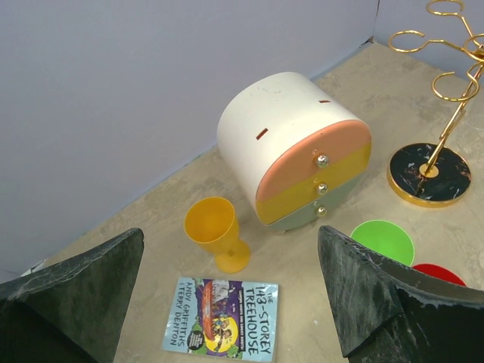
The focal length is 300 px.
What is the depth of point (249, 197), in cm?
48.6
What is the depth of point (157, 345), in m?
0.536
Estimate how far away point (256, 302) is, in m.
0.528
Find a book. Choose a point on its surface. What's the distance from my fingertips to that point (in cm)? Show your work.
Where the fingertips would meet: at (229, 233), depth: about 14.8 cm
Book: at (221, 318), depth: about 52.4 cm
Forward = object depth - fingertip depth = 52.4 - 14.8 = 37.6 cm
Right of the fingertips: about -3.6 cm
Down from the fingertips: about 21.4 cm
Distance = sqrt(forward^2 + right^2 + down^2) = sqrt(37.6^2 + (-3.6)^2 + 21.4^2) = 43.4 cm
